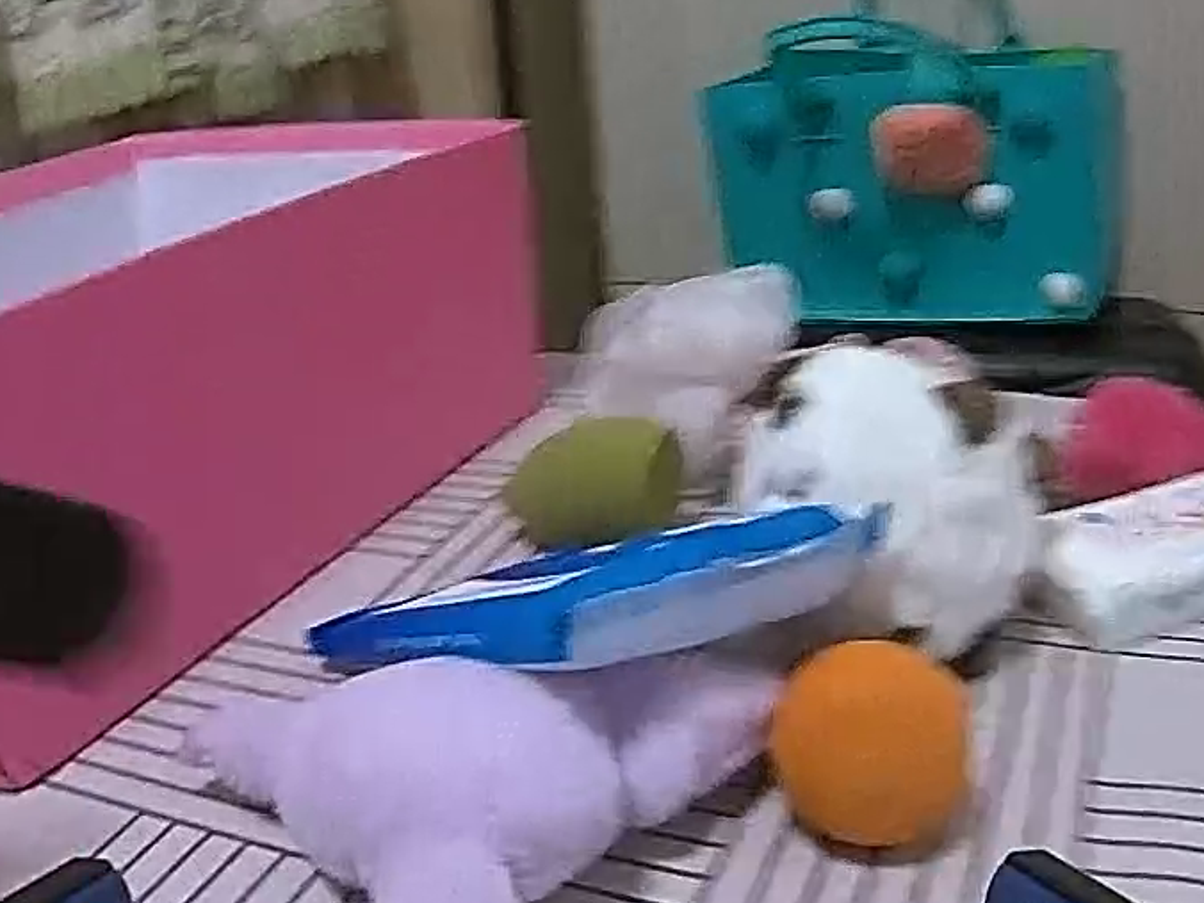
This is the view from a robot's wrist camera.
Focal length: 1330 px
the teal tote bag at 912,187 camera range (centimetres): 91.2
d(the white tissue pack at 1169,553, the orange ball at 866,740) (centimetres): 13.1
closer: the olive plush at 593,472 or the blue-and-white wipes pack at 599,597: blue-and-white wipes pack
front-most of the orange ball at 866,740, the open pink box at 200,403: orange ball
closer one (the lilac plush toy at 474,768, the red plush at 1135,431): lilac plush toy
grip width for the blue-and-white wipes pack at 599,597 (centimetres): 2.3
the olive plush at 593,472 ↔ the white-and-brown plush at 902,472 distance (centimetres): 11.0
